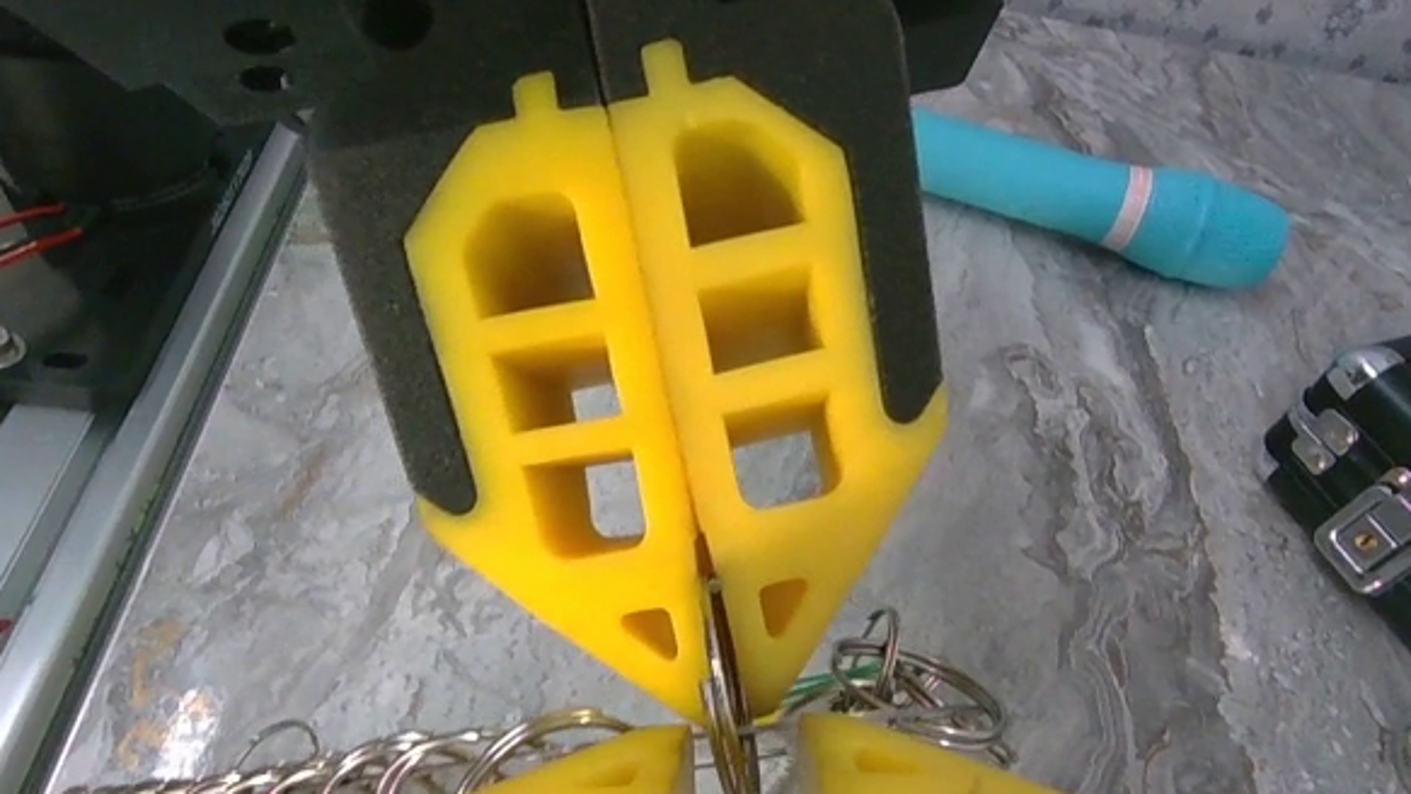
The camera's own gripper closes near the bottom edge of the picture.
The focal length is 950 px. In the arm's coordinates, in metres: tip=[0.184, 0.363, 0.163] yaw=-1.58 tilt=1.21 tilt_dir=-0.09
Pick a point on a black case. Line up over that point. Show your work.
Black case: at (1395, 436)
Where the gripper would land: below the picture
Error right in the picture ≈ 0.227 m
Error up in the picture ≈ 0.154 m
Picture right, in the arm's axes = (cos(yaw), sin(yaw)) = (cos(-1.58), sin(-1.58)) = (-0.009, -1.000)
Picture up, in the arm's axes = (-sin(yaw), cos(yaw)) = (1.000, -0.009)
Move = error right * picture right + error up * picture up = 0.227 * (-0.009, -1.000) + 0.154 * (1.000, -0.009) = (0.152, -0.228) m
Goal = tip + move = (0.184, 0.363) + (0.152, -0.228) = (0.336, 0.135) m
Distance to move = sqrt(0.152^2 + (-0.228)^2) = 0.274 m
Lined up already (within 0.02 m)? 0.274 >= 0.02, so no
